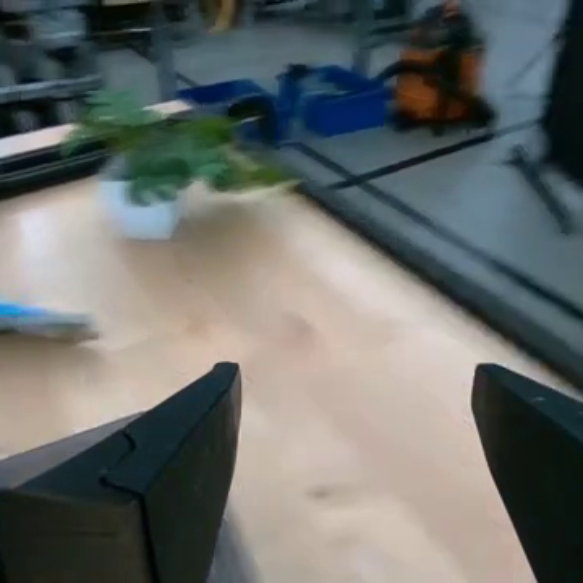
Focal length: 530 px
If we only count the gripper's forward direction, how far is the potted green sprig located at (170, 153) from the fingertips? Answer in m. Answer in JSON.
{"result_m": 0.347}
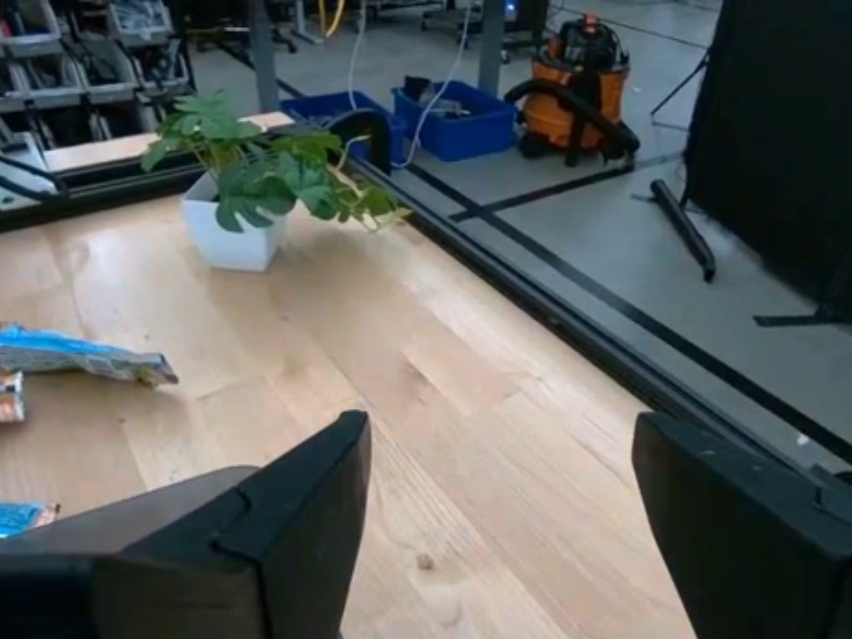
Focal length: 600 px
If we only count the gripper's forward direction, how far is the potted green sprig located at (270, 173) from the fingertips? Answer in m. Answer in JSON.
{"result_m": 0.344}
